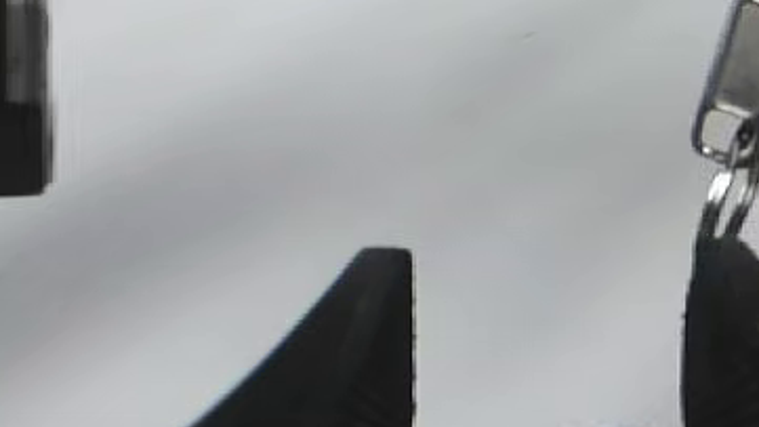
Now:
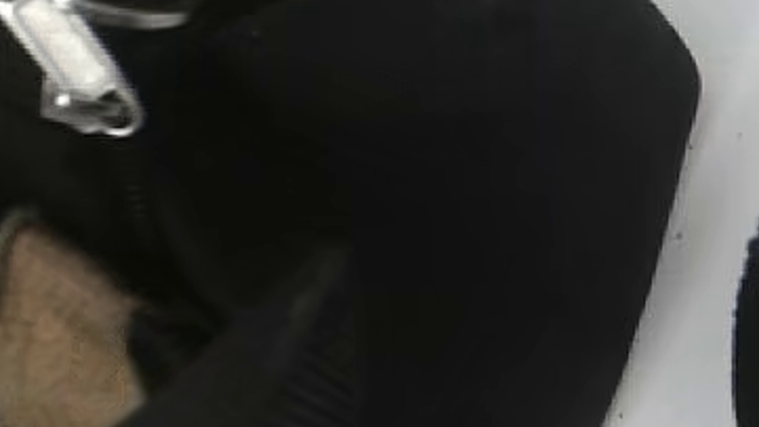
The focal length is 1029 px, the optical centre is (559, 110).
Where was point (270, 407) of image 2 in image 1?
on the gripper
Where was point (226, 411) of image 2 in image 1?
on the gripper
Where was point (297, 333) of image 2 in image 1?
on the gripper
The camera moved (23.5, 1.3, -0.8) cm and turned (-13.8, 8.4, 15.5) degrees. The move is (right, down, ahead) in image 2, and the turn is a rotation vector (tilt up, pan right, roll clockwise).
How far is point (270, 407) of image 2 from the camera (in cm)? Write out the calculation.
In image 1: it moves with the camera, so can't triangulate
Depth: about 8.7 cm
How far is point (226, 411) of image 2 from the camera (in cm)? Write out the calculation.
In image 1: it moves with the camera, so can't triangulate
Depth: about 8.3 cm
